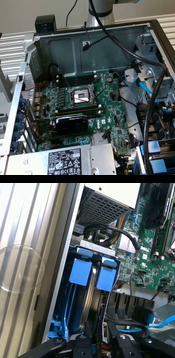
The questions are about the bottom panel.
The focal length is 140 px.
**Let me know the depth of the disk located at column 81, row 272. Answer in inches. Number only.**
6.2

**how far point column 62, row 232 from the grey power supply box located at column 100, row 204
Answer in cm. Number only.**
6.3

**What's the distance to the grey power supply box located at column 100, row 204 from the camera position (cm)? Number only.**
17.2

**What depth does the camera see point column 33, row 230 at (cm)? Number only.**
29.3

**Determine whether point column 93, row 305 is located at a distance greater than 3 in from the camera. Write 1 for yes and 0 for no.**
1

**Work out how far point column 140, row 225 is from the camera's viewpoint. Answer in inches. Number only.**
13.5

